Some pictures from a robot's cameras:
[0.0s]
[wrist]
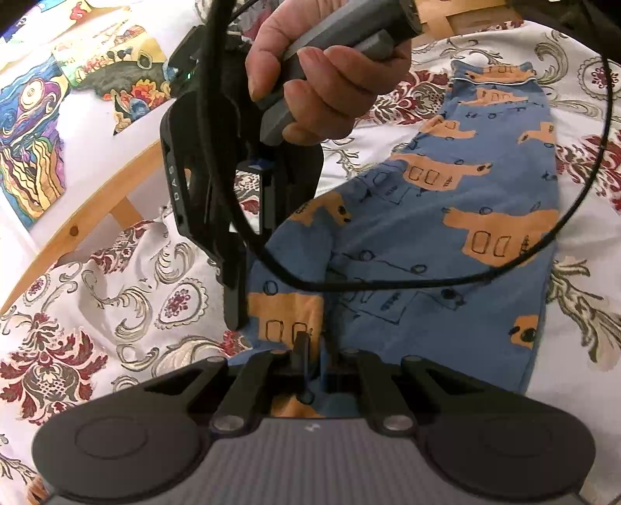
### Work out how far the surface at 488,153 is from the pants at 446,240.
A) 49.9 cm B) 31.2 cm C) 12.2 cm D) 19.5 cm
C

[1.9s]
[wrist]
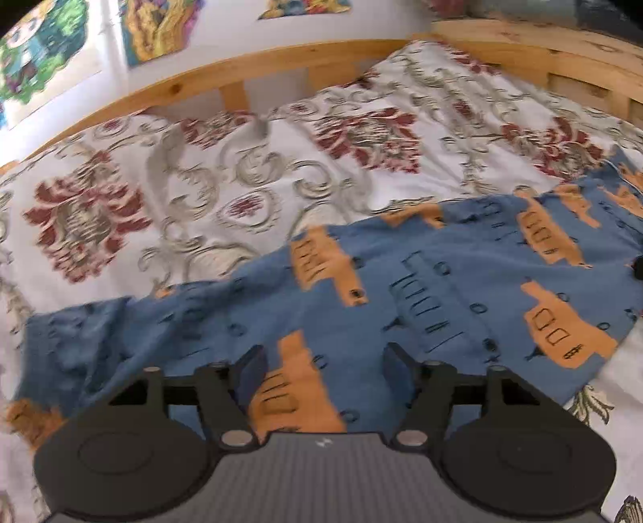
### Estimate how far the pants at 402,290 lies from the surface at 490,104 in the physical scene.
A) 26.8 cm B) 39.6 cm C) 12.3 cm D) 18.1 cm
B

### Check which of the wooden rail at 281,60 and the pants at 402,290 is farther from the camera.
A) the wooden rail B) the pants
A

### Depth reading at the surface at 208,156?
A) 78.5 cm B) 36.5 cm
B

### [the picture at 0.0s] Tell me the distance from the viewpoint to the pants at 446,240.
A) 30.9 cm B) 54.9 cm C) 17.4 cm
C

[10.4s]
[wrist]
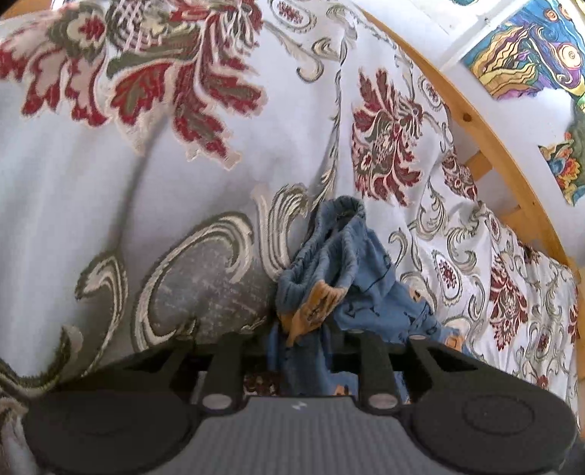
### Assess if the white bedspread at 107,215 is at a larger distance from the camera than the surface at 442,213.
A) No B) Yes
A

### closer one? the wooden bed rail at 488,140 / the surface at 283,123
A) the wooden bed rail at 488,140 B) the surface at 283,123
B

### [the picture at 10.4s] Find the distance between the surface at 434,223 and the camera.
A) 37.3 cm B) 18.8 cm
A

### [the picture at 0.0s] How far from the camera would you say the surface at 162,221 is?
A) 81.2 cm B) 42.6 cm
B

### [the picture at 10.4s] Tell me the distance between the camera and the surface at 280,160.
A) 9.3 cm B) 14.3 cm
B

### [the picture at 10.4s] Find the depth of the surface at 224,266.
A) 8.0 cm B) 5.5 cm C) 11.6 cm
C

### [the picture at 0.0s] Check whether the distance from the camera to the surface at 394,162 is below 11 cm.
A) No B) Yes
A

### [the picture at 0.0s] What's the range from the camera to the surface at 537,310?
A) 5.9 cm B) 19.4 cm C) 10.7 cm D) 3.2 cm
C

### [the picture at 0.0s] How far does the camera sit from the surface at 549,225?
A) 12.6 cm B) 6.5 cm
A

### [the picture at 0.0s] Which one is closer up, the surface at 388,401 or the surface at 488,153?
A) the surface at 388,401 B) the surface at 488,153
A

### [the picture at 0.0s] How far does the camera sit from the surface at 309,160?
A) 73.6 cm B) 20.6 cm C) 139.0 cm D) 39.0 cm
B

